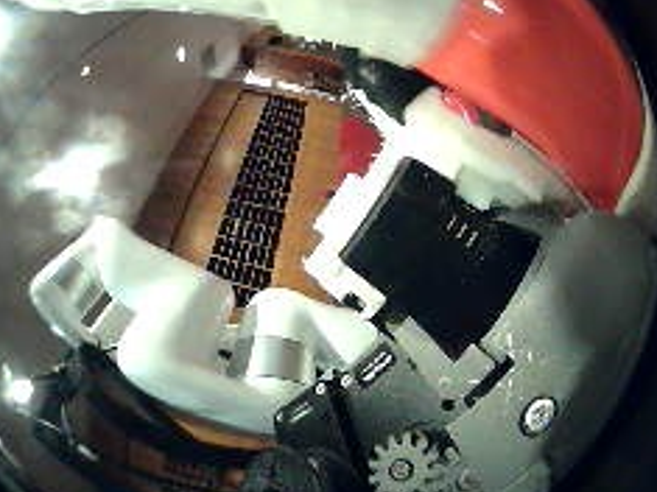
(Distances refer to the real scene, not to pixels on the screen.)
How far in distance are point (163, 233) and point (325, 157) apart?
274.9 cm

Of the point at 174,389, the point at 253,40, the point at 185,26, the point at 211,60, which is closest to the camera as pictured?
the point at 174,389

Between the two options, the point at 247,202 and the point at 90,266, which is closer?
the point at 90,266

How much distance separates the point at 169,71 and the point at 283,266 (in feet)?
10.745

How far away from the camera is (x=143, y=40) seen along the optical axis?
109.9 centimetres

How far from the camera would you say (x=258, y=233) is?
2.765 meters

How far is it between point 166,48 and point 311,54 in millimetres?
3429

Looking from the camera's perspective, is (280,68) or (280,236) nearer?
(280,236)

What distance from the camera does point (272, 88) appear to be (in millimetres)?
3490

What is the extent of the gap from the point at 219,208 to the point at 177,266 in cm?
284.3

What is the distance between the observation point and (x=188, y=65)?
6.882 feet

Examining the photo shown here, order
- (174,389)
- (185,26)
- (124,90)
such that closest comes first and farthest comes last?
1. (174,389)
2. (124,90)
3. (185,26)

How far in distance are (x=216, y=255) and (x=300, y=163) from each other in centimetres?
190.0

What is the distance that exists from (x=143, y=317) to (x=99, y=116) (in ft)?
8.924

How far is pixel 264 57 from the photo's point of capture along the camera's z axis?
363.6cm

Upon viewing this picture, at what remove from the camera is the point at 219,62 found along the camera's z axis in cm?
283.8

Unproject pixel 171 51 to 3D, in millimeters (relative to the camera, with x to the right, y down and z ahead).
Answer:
(-2031, -2671, 1623)

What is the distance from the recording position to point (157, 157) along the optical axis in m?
2.358

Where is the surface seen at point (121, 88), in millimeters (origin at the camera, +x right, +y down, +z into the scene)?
(-2225, -1722, 1201)

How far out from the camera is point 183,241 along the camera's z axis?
2.408m

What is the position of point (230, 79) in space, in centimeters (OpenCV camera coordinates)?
(-196.6, -358.6, 339.3)

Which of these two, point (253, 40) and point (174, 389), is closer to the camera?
point (174, 389)

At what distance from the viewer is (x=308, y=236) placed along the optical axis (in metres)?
2.946
